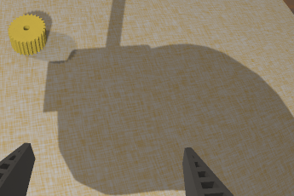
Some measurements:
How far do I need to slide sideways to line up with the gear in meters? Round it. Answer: left by 0.11
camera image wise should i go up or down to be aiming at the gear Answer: up
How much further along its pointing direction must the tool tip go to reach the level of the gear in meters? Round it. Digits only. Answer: 0.16
